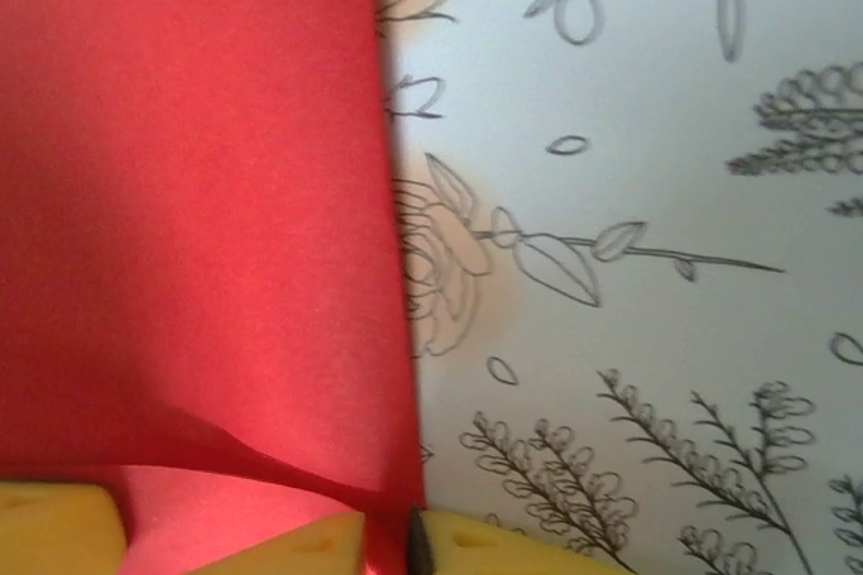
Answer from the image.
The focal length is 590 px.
Lining my fingers up with the paper at x=628, y=137 takes a sideways move of 2.5 cm right.
In this image, the red sheet at x=180, y=302 sits on the gripper's left.
The gripper's remaining advance to be level with the red sheet at x=180, y=302 is 2.2 cm.
To bring the jaws onto the paper at x=628, y=137 vertically in the wrist view, the gripper should travel 6.2 cm up.
